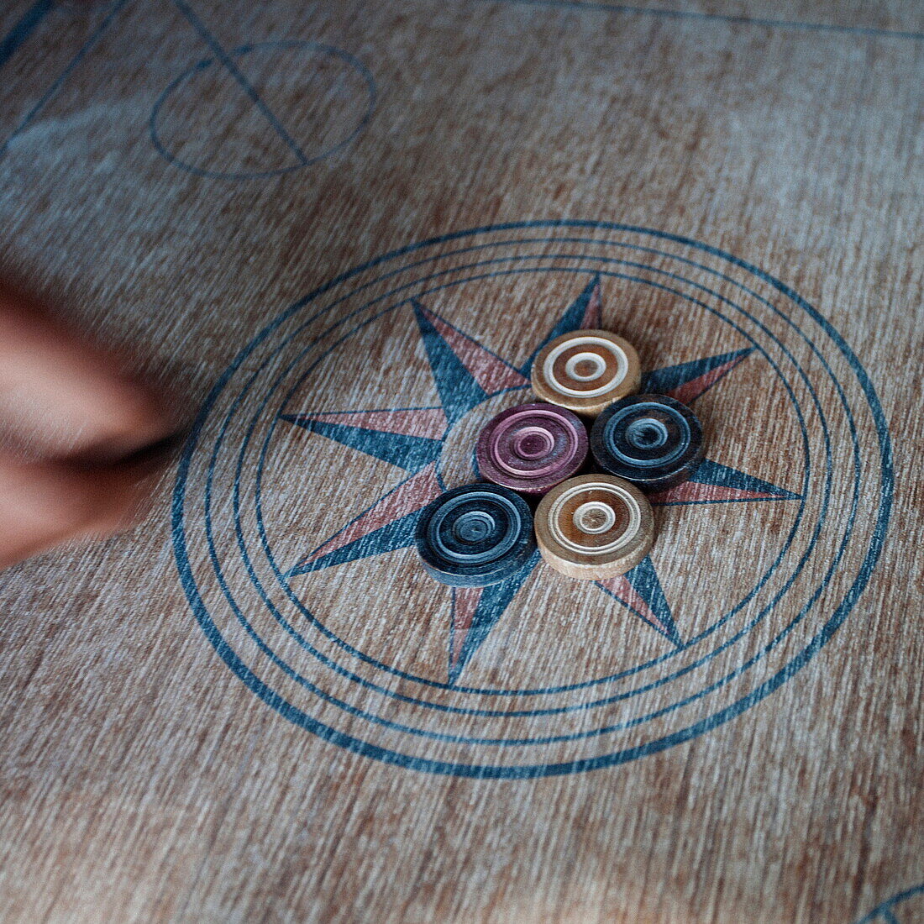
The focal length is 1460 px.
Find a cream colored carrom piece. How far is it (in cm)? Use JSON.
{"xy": [585, 370], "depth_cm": 41.5}
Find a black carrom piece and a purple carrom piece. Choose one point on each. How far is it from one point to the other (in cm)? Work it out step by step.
Black carrom piece: at (476, 536), depth ≈ 38.9 cm
Purple carrom piece: at (532, 447), depth ≈ 40.2 cm
Gap across the image ≈ 2.8 cm
Depth gap = 40.2 − 38.9 = 1.3 cm
Distance = √(gap across the image² + depth gap²) = √(2.8² + 1.3²) = 3.1 cm
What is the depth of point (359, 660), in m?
0.38
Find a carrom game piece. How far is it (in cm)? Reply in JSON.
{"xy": [594, 527], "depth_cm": 38.3}
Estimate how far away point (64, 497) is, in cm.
42.1
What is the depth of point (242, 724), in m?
0.37
